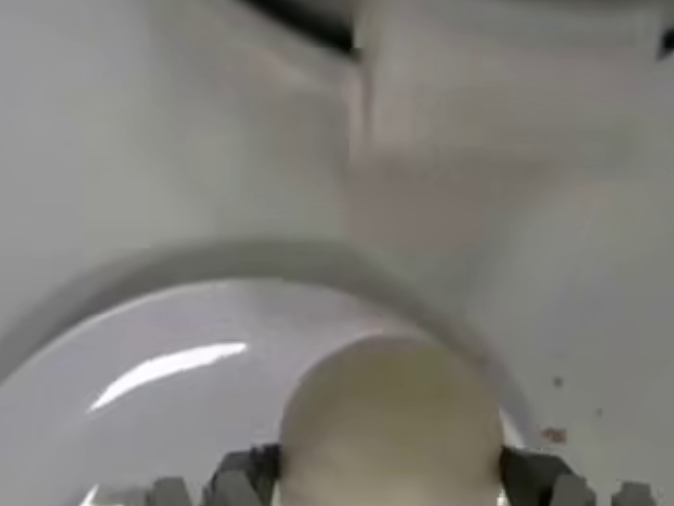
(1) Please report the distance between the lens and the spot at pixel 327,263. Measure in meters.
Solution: 0.371 m.
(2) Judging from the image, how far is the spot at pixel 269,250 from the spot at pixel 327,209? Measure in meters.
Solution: 0.039 m.
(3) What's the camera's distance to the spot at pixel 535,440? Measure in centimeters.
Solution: 37.5 cm.
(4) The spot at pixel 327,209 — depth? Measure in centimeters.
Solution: 37.5 cm.
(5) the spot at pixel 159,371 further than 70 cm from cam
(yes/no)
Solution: No.
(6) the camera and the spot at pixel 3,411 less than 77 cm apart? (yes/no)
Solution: Yes.
